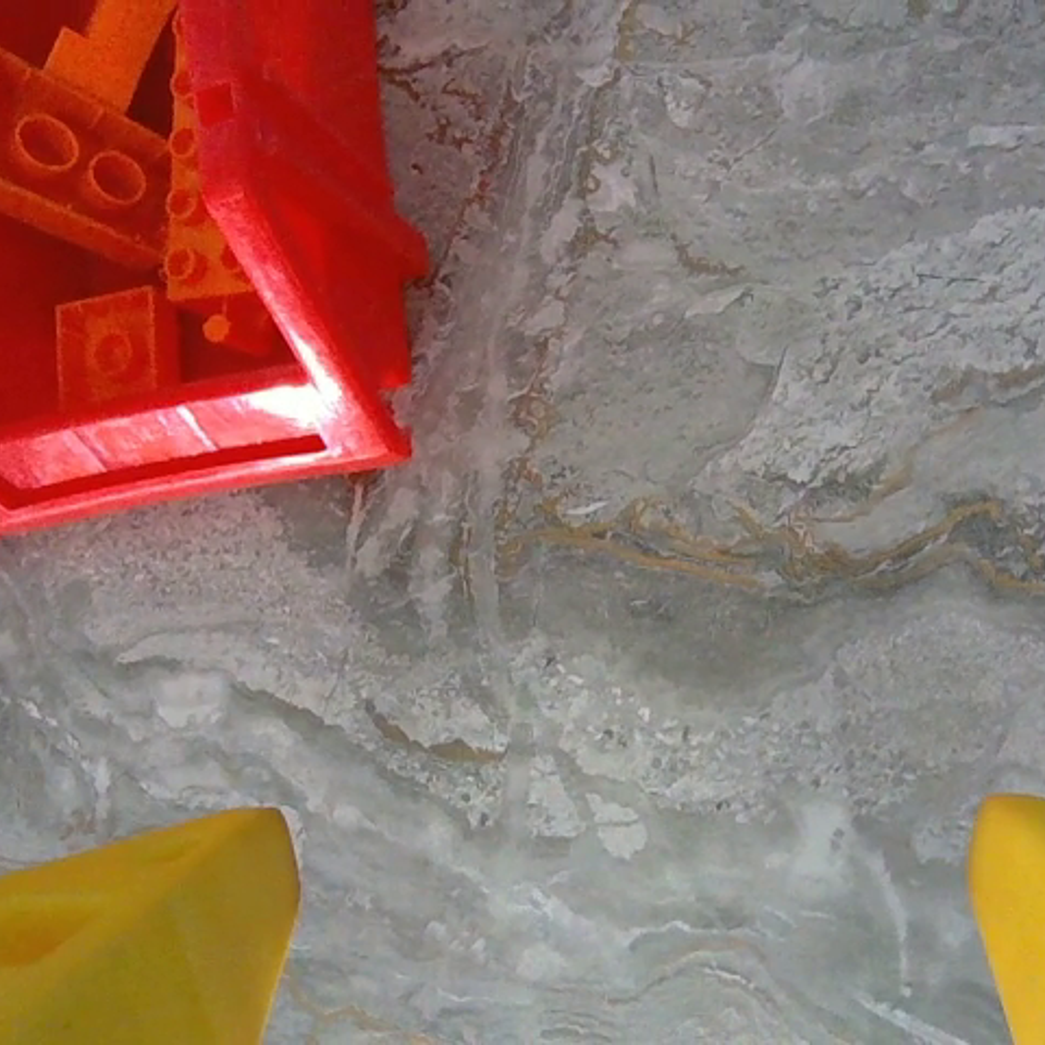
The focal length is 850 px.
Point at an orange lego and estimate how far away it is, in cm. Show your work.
Location: (120, 338)
Edges: (60, 358), (178, 333)
Span in the image = √((178 − 60)² + (358 − 333)²) = 121 px
Actual span ≈ 3.2 cm
Depth = focal length × actual span ÷ span in the image = 850 × 3.2 ÷ 121 = 22.5 cm
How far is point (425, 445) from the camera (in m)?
0.220
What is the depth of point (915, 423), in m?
0.189
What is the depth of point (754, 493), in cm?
19.8
